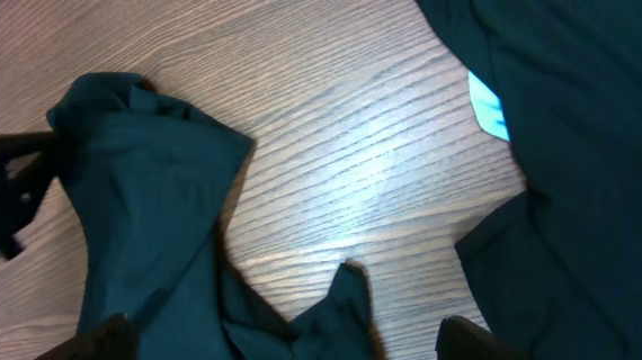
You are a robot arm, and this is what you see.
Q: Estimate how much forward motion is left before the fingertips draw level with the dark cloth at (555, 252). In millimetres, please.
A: 139 millimetres.
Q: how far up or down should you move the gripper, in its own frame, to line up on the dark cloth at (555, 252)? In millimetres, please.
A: 63 millimetres down.
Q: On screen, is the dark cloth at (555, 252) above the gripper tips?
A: Yes.
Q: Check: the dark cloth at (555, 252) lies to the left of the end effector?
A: No.
